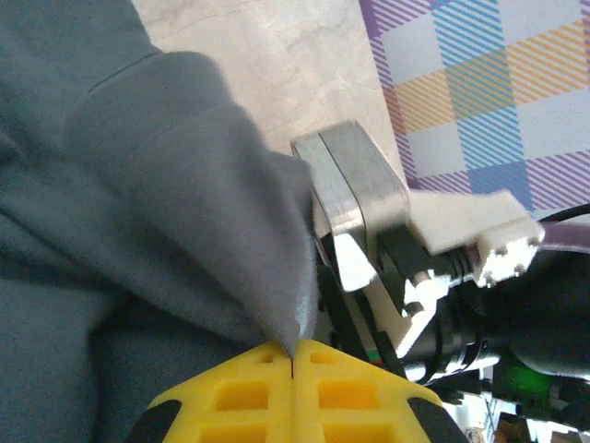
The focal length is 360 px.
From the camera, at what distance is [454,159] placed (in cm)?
62.5

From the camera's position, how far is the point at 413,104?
0.628 m

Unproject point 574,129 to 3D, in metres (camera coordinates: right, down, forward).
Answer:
(0.408, -0.133, 0.513)

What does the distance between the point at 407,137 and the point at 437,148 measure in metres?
0.057

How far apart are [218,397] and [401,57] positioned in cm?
65.4

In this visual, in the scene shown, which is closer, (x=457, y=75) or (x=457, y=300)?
(x=457, y=300)

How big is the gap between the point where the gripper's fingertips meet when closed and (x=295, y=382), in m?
0.025

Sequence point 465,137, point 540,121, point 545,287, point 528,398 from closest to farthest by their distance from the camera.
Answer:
point 545,287 < point 528,398 < point 540,121 < point 465,137

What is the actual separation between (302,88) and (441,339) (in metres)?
0.342

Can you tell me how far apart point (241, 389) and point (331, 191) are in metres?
0.057

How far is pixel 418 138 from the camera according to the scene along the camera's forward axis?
2.128 feet

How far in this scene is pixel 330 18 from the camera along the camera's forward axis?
0.478 meters

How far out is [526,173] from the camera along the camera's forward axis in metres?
0.570

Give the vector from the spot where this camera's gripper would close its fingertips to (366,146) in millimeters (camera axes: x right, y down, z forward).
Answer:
(22, -58, 16)

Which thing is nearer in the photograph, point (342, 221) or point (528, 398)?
point (342, 221)

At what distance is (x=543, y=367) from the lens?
0.487 ft

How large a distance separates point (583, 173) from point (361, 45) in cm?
37.8

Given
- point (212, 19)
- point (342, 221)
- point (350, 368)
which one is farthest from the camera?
point (212, 19)

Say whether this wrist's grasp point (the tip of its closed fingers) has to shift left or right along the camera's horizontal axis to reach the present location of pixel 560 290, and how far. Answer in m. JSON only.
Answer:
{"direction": "right", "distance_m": 0.102}

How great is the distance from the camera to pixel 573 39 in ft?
1.560

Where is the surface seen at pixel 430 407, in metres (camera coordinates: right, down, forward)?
(0.023, 0.031, 0.060)

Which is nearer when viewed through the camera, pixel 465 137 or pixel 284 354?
pixel 284 354

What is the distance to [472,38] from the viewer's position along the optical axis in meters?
0.539

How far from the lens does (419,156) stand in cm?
65.9

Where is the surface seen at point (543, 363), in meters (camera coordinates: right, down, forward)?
(0.104, 0.057, 0.146)

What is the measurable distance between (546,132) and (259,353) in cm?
61.8

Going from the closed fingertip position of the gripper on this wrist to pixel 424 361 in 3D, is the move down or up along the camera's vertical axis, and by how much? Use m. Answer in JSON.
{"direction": "down", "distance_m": 0.028}
